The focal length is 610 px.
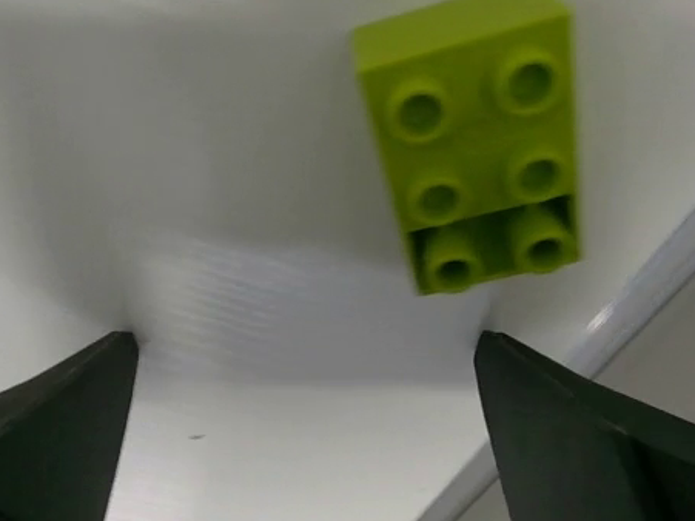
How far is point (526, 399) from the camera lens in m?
0.12

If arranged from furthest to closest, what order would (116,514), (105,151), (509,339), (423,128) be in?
(116,514) → (509,339) → (105,151) → (423,128)

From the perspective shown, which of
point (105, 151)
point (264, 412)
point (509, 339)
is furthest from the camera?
point (264, 412)

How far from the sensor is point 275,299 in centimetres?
14.1

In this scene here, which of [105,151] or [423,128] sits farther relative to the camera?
[105,151]

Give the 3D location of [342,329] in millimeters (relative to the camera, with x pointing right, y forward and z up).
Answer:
(-1, 148, -17)

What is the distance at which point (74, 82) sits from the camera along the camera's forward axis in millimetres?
106

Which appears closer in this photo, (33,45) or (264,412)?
(33,45)

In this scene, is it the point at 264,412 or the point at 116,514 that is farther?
the point at 116,514

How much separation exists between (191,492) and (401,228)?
13.0 cm

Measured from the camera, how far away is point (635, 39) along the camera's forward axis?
10.7 centimetres

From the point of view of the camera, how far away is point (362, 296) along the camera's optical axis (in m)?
0.14

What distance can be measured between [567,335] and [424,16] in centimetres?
9.0

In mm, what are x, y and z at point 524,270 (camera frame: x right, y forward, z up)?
(32, 112, -2)

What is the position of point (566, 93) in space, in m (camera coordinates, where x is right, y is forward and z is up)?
(0.033, 0.092, 0.025)

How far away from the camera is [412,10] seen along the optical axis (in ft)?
0.33

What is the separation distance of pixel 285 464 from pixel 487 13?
0.14 metres

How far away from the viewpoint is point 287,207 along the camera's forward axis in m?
0.12

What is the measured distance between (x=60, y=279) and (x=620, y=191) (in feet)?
0.40

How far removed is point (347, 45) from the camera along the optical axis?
105 millimetres

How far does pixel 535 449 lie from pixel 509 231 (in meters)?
0.04

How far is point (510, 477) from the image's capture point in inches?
4.97
